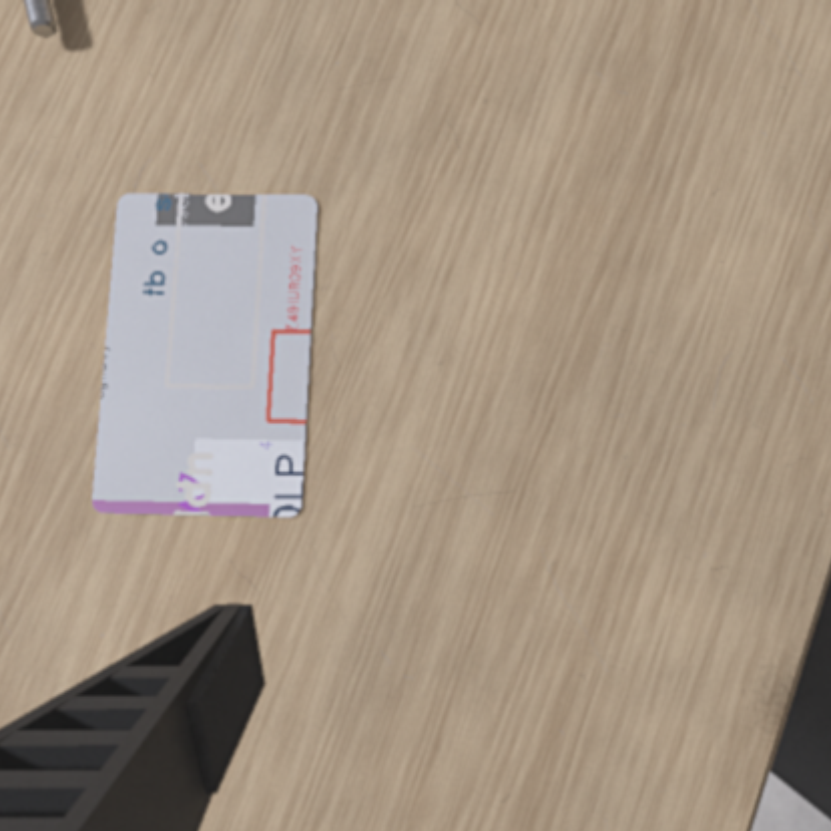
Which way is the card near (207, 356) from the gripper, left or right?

left

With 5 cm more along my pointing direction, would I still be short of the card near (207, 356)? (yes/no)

yes

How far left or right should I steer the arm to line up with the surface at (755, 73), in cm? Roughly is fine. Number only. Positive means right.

6

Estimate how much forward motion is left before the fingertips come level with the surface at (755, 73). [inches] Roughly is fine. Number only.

6

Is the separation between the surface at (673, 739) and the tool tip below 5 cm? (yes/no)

no

